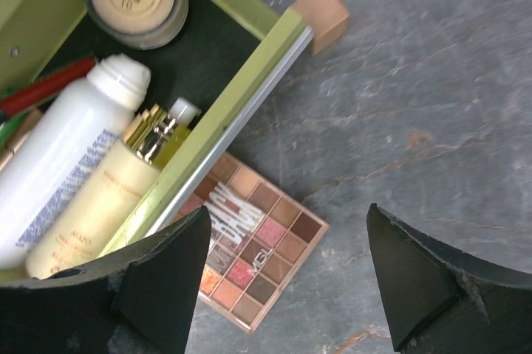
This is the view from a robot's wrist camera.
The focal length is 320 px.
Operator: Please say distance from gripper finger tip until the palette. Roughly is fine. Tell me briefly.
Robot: 95 millimeters from the fingertips.
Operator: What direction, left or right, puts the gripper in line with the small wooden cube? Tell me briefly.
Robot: Right for the small wooden cube.
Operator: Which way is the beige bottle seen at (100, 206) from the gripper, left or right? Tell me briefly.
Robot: The beige bottle seen at (100, 206)? left.
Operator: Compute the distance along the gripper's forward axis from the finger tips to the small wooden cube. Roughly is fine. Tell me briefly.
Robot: Estimated 138 millimeters.
